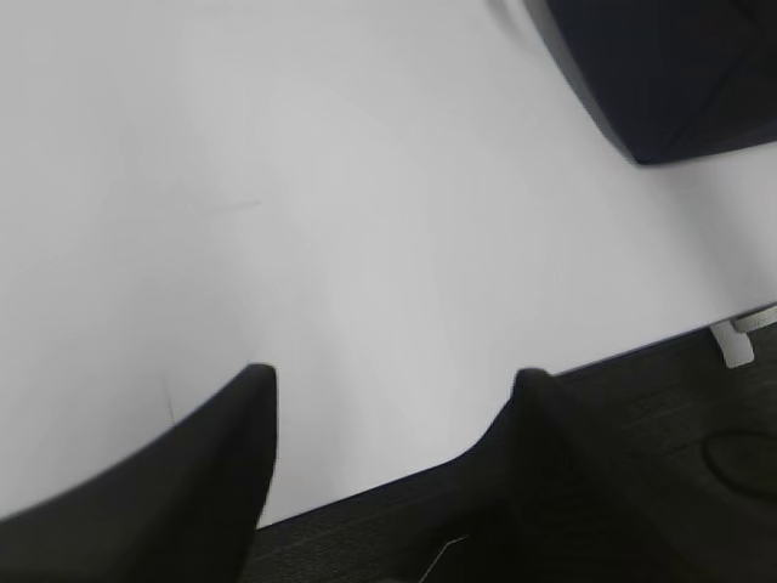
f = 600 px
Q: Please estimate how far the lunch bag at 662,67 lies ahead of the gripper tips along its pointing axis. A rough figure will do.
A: 12 inches
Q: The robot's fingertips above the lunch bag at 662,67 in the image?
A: no
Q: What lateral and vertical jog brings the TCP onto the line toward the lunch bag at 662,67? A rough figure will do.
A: right by 7 inches / up by 2 inches
